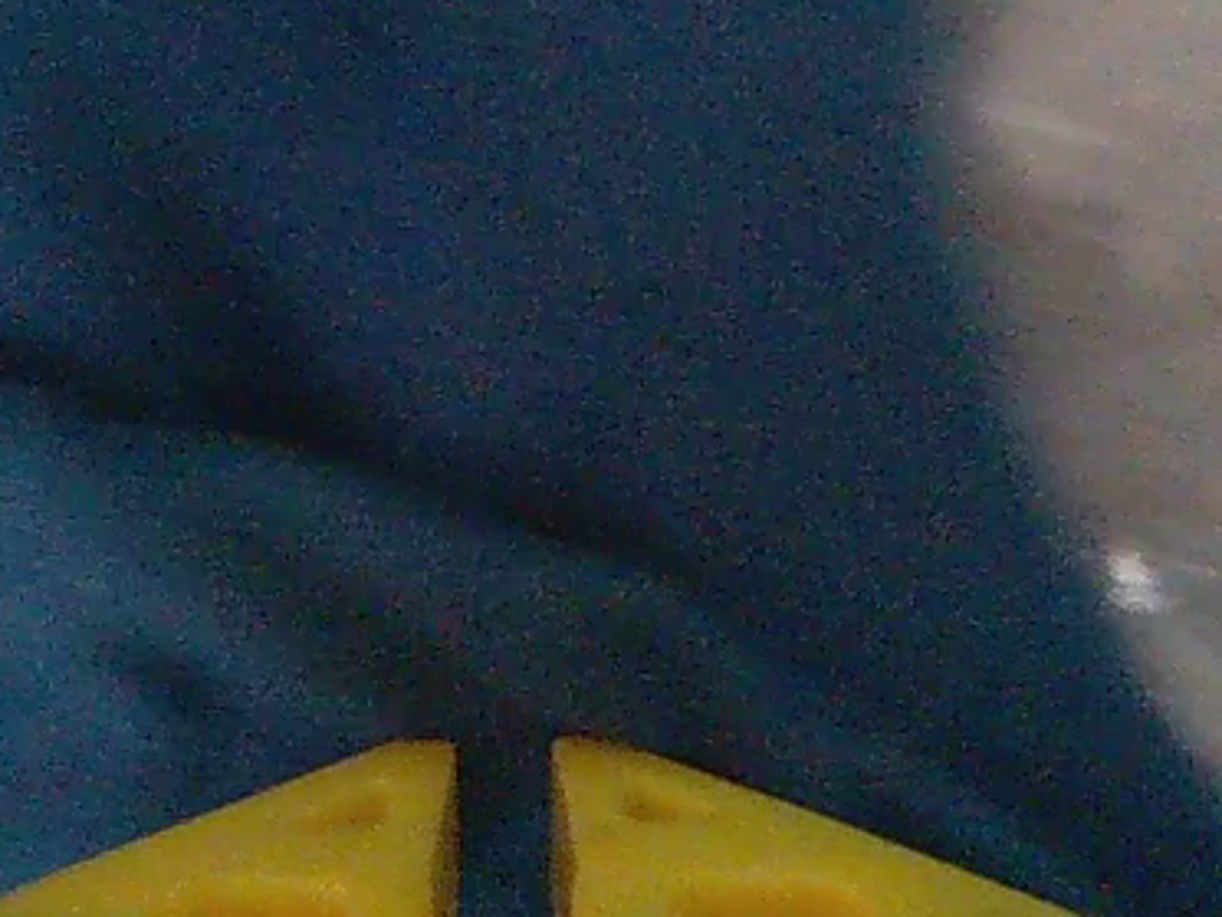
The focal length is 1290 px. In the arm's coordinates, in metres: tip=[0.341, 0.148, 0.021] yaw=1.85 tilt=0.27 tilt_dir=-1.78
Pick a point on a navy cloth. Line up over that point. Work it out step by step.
Navy cloth: at (195, 185)
Going straight down, the gripper lands at: (508, 798)
Error right in the picture ≈ -0.021 m
Error up in the picture ≈ 0.044 m
Picture right, in the arm's axes = (cos(yaw), sin(yaw)) = (cos(1.85), sin(1.85)) = (-0.276, 0.961)
Picture up, in the arm's axes = (-sin(yaw), cos(yaw)) = (-0.961, -0.276)
Move = error right × picture right + error up × picture up = -0.021 × (-0.276, 0.961) + 0.044 × (-0.961, -0.276) = (-0.036, -0.032) m
Target = tip + move = (0.341, 0.148) + (-0.036, -0.032) = (0.305, 0.116) m
Length of the move = √((-0.036)² + (-0.032)²) = 0.048 m
Lined up already (within 0.02 m)? 0.048 ≥ 0.02, so no
